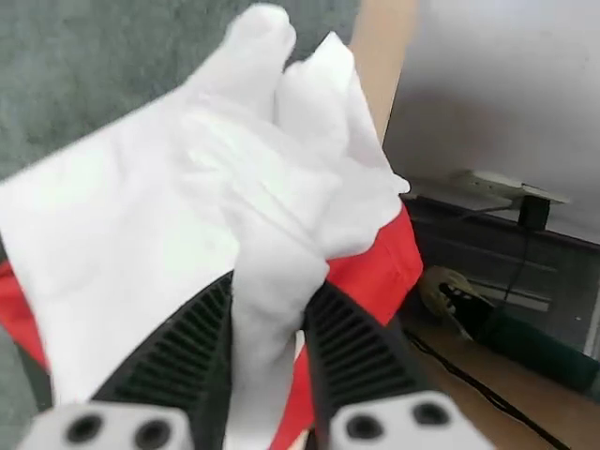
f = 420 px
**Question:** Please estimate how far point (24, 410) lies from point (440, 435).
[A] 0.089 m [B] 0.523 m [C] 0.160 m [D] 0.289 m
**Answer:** D

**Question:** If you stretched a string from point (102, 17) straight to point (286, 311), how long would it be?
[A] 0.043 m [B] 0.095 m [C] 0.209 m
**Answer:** C

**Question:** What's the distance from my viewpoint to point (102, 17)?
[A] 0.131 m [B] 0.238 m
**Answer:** B

